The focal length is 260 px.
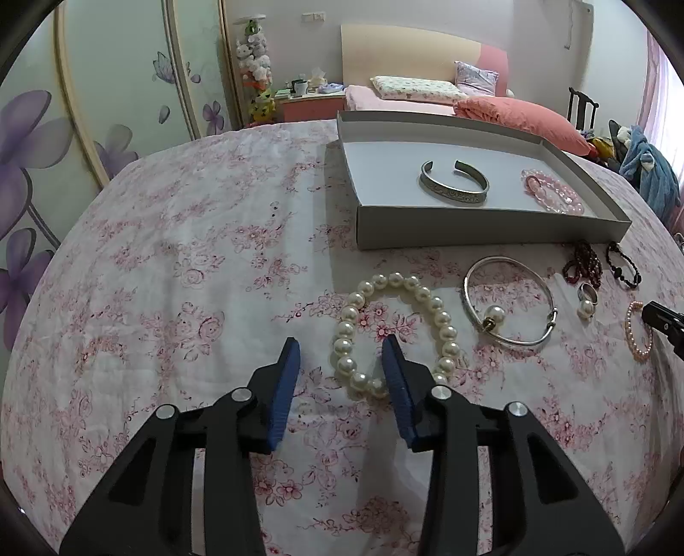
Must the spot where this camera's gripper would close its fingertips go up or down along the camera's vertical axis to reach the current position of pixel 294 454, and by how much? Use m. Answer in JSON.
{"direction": "down", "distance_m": 0.042}

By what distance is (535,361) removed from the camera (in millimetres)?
115

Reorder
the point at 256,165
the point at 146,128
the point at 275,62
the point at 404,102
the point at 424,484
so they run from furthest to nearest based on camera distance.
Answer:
the point at 275,62 > the point at 404,102 > the point at 146,128 > the point at 256,165 > the point at 424,484

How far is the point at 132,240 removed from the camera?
0.192 m

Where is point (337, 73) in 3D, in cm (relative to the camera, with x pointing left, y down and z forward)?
(3.3, -161.9, 163.1)

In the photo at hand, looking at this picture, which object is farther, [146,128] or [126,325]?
[146,128]

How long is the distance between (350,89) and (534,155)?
71.35 inches

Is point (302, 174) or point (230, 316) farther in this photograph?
point (302, 174)

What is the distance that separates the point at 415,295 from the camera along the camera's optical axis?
0.146 metres

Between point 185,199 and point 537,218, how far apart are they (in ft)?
1.020

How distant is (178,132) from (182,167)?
114.0 centimetres

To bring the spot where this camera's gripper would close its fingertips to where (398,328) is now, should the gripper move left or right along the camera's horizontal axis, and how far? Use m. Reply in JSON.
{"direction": "right", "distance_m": 0.030}

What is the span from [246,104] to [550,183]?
2192 millimetres

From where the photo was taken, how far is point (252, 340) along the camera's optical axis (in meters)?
0.131

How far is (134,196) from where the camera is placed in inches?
9.80

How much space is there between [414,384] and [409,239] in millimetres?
103

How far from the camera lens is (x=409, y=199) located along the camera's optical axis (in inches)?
8.08

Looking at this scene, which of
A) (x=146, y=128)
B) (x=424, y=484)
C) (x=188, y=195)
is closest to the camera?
(x=424, y=484)

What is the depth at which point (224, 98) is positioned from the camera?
1480 millimetres

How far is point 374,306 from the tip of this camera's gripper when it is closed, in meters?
0.030

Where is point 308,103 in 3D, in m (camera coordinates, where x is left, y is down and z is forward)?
(0.235, -1.234, 1.559)

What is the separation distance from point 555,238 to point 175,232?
32.3 centimetres

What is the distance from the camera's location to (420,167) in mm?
243

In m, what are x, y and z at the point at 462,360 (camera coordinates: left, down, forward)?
(-0.062, 0.042, 0.121)

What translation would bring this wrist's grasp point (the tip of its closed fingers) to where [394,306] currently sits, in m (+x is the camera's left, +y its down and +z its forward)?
(-0.030, -0.019, 0.013)

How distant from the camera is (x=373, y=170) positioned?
23.7 cm

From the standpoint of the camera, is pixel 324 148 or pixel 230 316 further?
pixel 324 148
